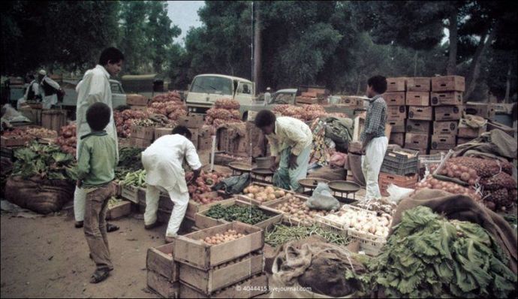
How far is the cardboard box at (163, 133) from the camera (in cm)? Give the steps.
Endpoints: (153, 136), (172, 128)
True size ≈ 40.2 cm
Apparent size = √((172 - 153)² + (136 - 128)²) = 21 px
Focal length ≈ 370 px
Distance from the camera = focal length · true size / apparent size = 370 · 40.2 / 21 = 708.3 cm
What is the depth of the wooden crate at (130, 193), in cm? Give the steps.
Endpoints: (120, 193), (138, 193)
True size ≈ 30.1 cm
Apparent size = 138 - 120 = 18 px
Distance from the camera = focal length · true size / apparent size = 370 · 30.1 / 18 = 618.7 cm
